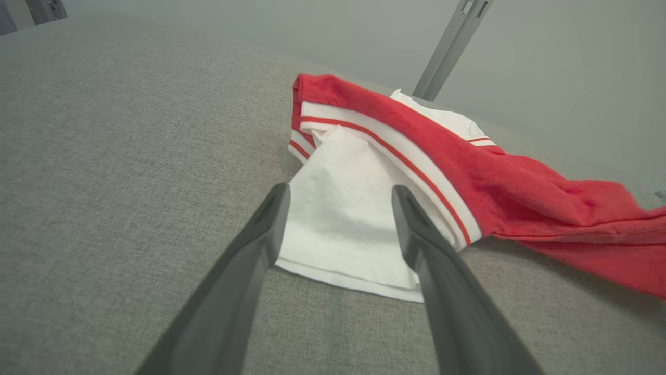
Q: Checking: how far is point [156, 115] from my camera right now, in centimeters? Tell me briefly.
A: Looking through the camera, point [156, 115] is about 20.4 cm away.
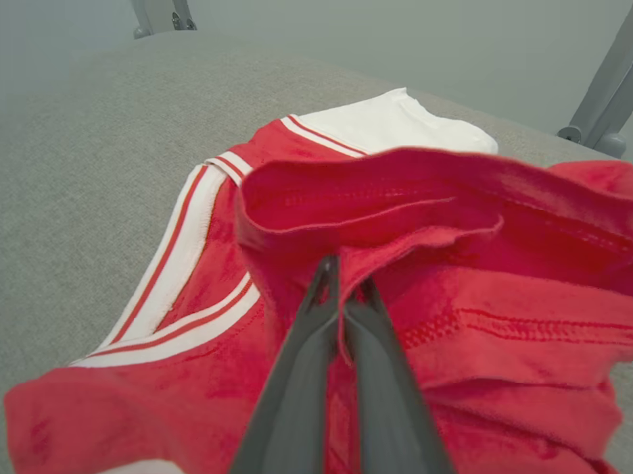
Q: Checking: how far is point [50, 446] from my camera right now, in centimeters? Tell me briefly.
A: Looking through the camera, point [50, 446] is about 11.1 cm away.
